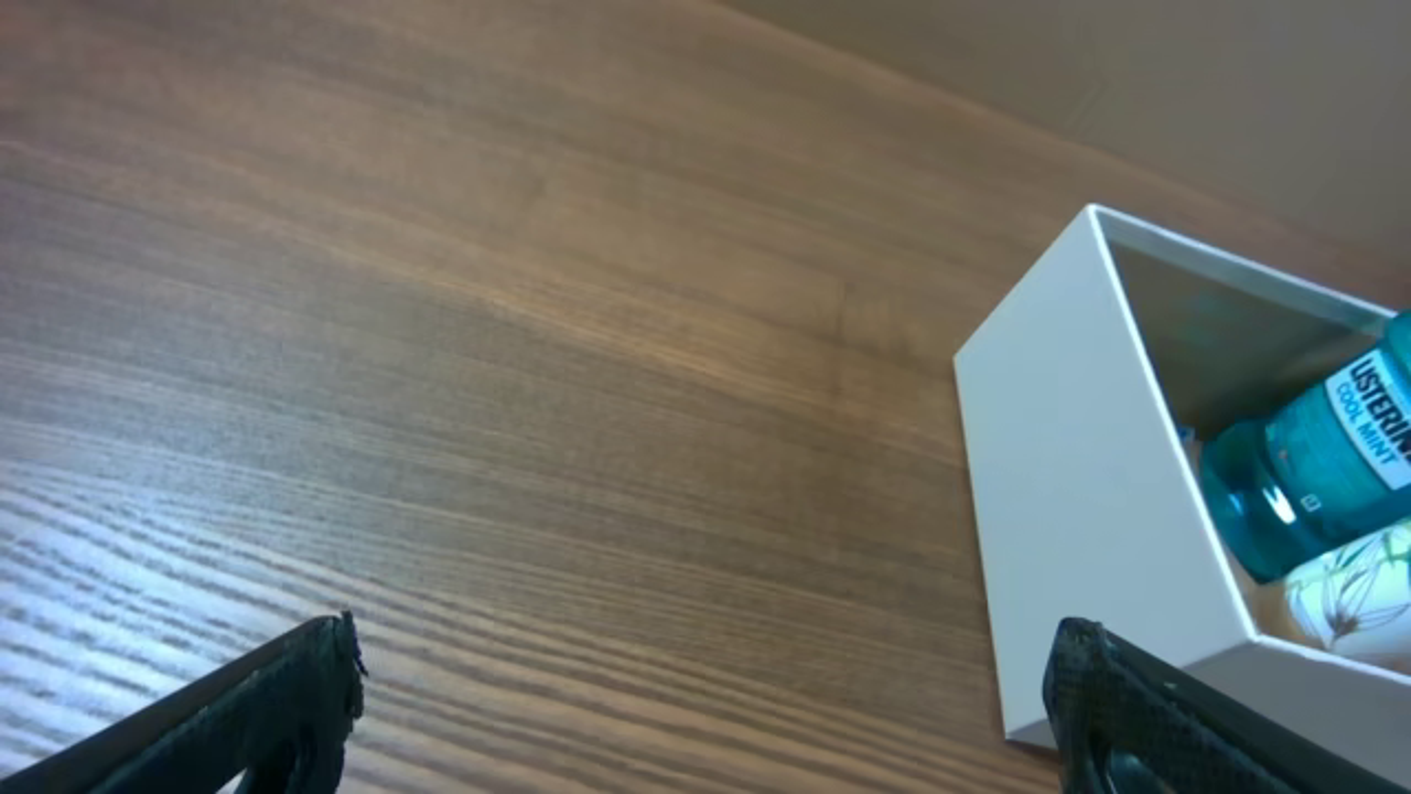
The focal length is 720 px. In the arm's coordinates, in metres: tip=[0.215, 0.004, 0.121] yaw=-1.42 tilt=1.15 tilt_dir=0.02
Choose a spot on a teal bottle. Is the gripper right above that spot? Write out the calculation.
Teal bottle: at (1306, 470)
Where the gripper would land: below the picture
Gap right in the picture ≈ 0.300 m
Gap up in the picture ≈ 0.139 m
Picture right, in the arm's axes = (cos(yaw), sin(yaw)) = (cos(-1.42), sin(-1.42)) = (0.150, -0.989)
Picture up, in the arm's axes = (-sin(yaw), cos(yaw)) = (0.989, 0.150)
Move = gap right * picture right + gap up * picture up = 0.300 * (0.150, -0.989) + 0.139 * (0.989, 0.150) = (0.182, -0.276) m
Goal = tip + move = (0.215, 0.004) + (0.182, -0.276) = (0.397, -0.272) m
Length of the move = sqrt(0.182^2 + (-0.276)^2) = 0.331 m
Lined up (within 0.02 m)? 0.331 >= 0.02, so no
